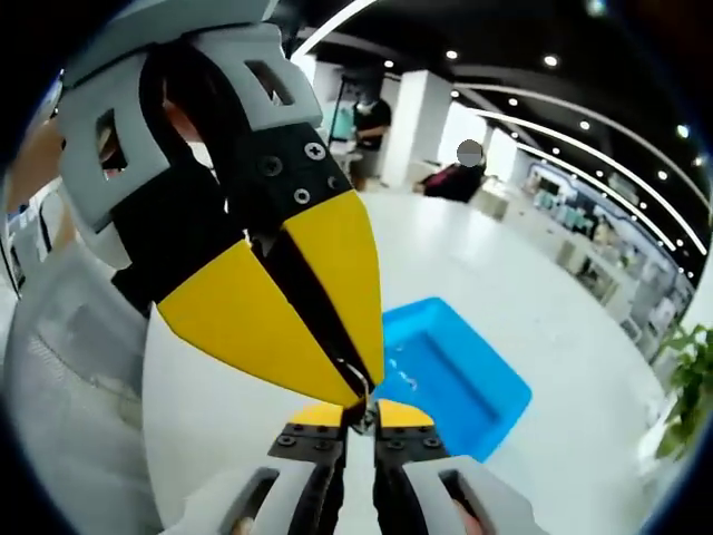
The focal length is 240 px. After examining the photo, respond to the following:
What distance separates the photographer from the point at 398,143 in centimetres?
301.9

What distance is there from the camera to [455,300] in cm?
38.7

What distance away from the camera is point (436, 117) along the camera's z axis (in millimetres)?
2873

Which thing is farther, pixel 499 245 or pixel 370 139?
pixel 370 139

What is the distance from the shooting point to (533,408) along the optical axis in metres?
0.221

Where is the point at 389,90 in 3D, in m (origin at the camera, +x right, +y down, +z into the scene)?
(0.473, -3.085, 2.811)

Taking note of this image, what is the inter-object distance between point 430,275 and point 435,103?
3.711 metres

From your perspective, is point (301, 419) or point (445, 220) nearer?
point (301, 419)

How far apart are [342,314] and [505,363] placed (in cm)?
23.8

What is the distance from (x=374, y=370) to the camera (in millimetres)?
61

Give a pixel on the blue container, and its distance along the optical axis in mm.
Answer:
(457, 373), 254 mm

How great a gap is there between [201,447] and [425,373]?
9.93 inches

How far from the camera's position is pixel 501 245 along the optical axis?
2.240 ft

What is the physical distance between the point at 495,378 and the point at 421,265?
0.926 feet

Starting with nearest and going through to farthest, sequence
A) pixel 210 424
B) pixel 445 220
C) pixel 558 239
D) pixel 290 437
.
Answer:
pixel 290 437 < pixel 210 424 < pixel 445 220 < pixel 558 239

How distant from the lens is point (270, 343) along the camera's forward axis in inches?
1.79

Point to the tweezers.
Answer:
[363,386]

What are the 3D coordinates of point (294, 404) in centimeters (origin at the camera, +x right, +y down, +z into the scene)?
(-6.3, 11.7, 20.1)

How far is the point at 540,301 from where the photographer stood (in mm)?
447
